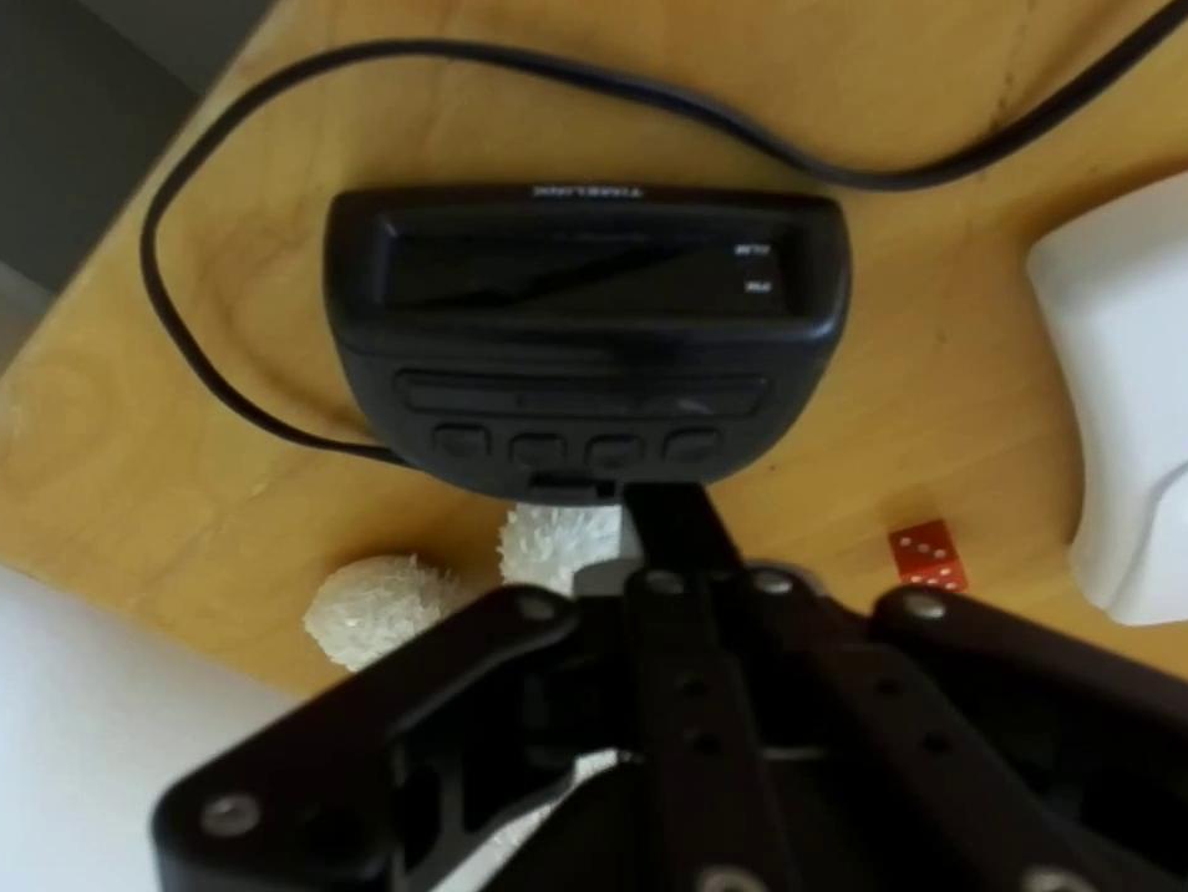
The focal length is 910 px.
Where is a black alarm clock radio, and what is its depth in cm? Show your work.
Pixel: (583, 350)
Endpoints: (334, 342), (836, 347)
Size in the image = sqrt((836 - 334)^2 + (347 - 342)^2) = 502 px
Real size: about 9.0 cm
Depth = focal length * real size / size in the image = 910 * 9.0 / 502 = 16.3 cm
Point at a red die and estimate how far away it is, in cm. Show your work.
Pixel: (928, 556)
Endpoints: (897, 570), (957, 552)
Size in the image = sqrt((957 - 897)^2 + (570 - 552)^2) = 63 px
Real size: about 1.6 cm
Depth = focal length * real size / size in the image = 910 * 1.6 / 63 = 23.1 cm
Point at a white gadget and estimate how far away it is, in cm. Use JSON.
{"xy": [1182, 394], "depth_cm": 17.6}
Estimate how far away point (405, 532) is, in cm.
27.0
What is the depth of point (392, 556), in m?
0.278
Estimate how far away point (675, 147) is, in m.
0.179
